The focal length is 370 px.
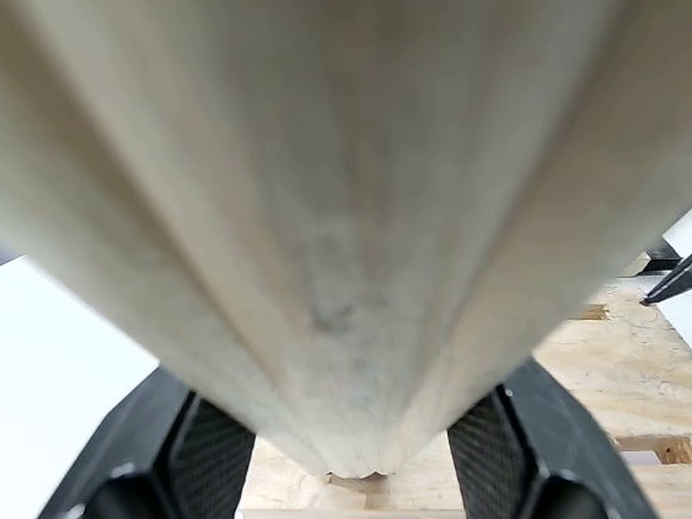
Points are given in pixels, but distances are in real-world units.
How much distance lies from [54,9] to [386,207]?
3.5 cm

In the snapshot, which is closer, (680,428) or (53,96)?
(53,96)

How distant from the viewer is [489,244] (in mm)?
45

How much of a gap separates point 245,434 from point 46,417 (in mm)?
192

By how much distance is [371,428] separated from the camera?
0.233 feet

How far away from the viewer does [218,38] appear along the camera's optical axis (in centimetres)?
3.5

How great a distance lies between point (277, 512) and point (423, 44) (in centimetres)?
14.8

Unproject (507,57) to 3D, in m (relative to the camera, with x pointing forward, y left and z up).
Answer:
(0.035, -0.015, 0.018)

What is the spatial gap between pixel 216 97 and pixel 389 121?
0.017 meters

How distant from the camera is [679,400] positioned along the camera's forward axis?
150mm

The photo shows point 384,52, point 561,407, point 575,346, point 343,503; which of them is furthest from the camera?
point 575,346

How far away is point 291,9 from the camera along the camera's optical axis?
34 mm

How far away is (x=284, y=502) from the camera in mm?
129

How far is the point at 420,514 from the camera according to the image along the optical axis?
0.126m

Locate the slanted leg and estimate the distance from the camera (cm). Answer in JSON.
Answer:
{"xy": [337, 196], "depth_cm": 4.1}

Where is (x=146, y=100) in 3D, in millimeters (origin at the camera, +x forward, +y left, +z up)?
(38, 19, 15)

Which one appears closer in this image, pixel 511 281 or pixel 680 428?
pixel 511 281

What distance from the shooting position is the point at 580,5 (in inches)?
1.31
